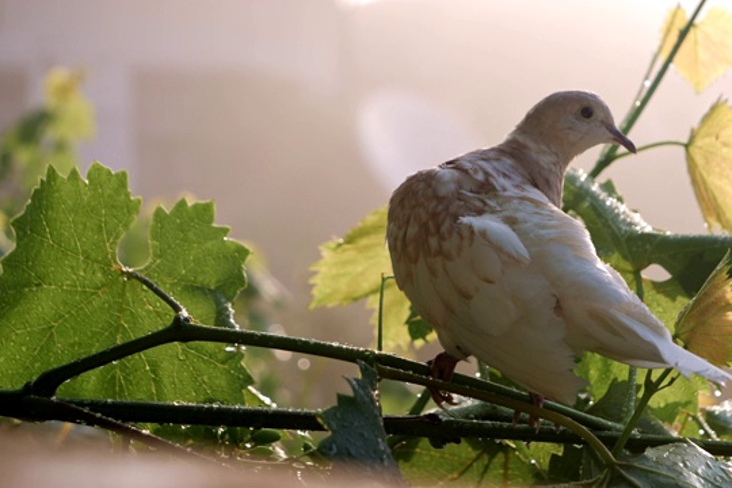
Input: Which is closer to the camera if you compare the point at (x=33, y=275) and the point at (x=477, y=255)? Answer in a sentence.
Output: Of the point at (x=33, y=275) and the point at (x=477, y=255), the camera is closer to the point at (x=477, y=255).
Input: What is the Euclidean distance between the grape leaf near (x=660, y=246) and the dove near (x=525, y=259)? I need it in centimetres. Answer in a sentence.
Output: The straight-line distance between the grape leaf near (x=660, y=246) and the dove near (x=525, y=259) is 25.5 centimetres.
Input: Is the grape leaf near (x=660, y=246) more distant from the camera than 200 centimetres?
Output: No
Input: Estimate the camera's range to the dove. I need it in centimetres. Answer in a sentence.
Output: The range from the camera to the dove is 74.0 centimetres.
Input: How distant is the point at (x=603, y=227) from the point at (x=649, y=344)? I need it in centimetres. Answer in a sentence.
Output: The segment joining the point at (x=649, y=344) and the point at (x=603, y=227) has a length of 30.9 centimetres.
Input: Camera-to-point at (x=603, y=227) range? I need it in centimetres. Answer in a sentence.
Output: The distance between the camera and the point at (x=603, y=227) comes out to 100.5 centimetres.
Input: Let me know whether the point at (x=649, y=344) is farther from the camera than 100 centimetres.
Output: No
Input: How far do you reckon the point at (x=33, y=275) is from the point at (x=477, y=255)? I need it in centimetres. Answer in a sentence.
Output: Going straight from the point at (x=33, y=275) to the point at (x=477, y=255) covers 31.8 centimetres.
